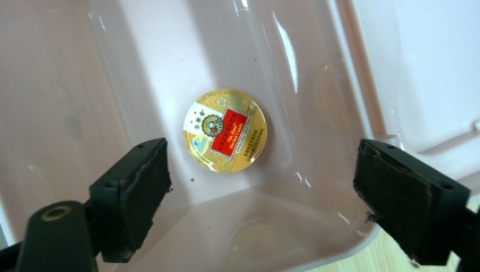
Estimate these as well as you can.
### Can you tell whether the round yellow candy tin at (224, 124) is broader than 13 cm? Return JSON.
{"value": false}

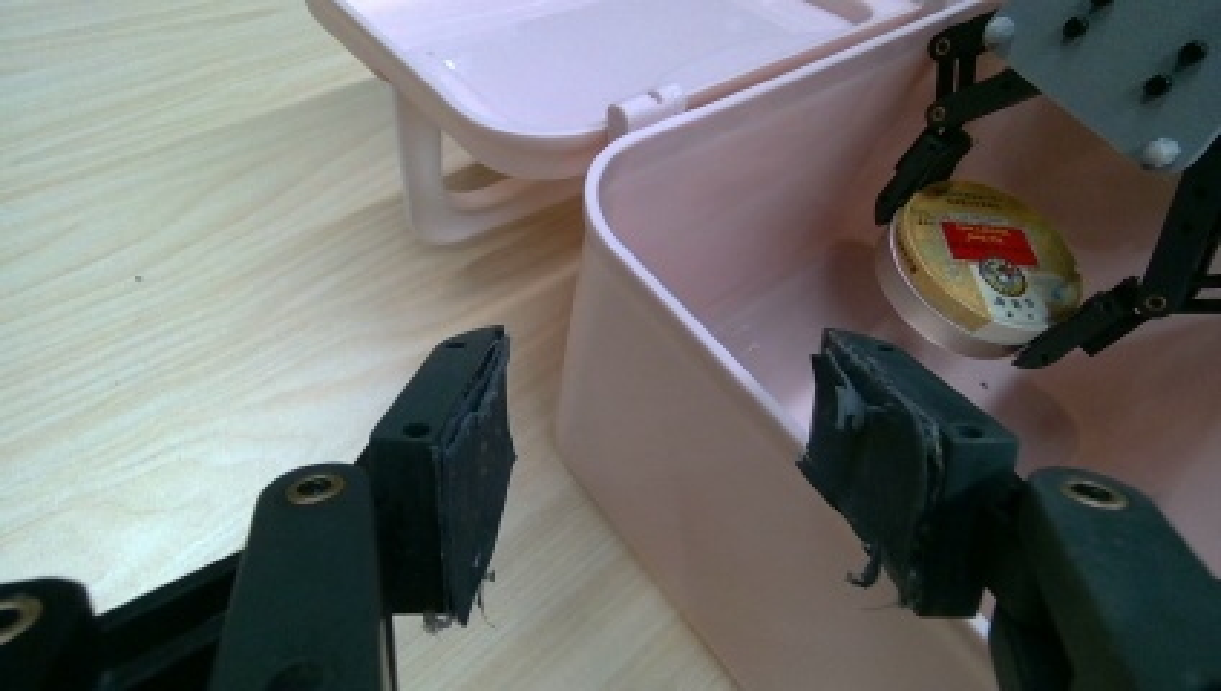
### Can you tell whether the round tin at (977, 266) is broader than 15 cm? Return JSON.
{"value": false}

